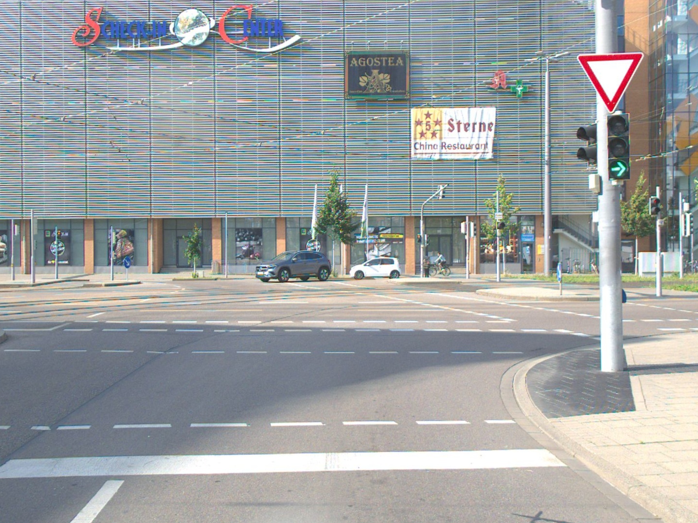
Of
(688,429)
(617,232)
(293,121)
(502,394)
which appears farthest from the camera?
(617,232)

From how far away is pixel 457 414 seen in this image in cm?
770

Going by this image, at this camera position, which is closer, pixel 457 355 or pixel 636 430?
pixel 636 430

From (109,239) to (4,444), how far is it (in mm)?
61327

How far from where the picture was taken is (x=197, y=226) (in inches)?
2181

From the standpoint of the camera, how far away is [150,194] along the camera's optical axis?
212 feet

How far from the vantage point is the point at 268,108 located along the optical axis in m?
64.5

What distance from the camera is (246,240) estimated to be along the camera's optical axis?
6522 centimetres

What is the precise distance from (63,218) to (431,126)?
103 ft

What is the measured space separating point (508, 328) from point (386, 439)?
9.87 meters

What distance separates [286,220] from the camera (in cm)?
6536

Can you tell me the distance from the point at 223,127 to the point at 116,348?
5406 cm

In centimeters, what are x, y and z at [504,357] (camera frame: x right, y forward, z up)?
(237, 1210, -140)

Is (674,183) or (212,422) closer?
(212,422)

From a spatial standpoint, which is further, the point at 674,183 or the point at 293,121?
the point at 674,183

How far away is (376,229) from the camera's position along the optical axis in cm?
6537

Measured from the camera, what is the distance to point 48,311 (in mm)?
19412

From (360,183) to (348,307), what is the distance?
4456 centimetres

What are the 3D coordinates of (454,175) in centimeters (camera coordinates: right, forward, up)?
(867, 6493, 676)

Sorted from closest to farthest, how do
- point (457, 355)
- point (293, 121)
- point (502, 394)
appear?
point (502, 394) < point (457, 355) < point (293, 121)

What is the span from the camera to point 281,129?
64.6 metres

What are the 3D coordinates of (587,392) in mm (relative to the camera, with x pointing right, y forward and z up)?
(2598, 8701, -1363)

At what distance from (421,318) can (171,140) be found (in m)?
50.7
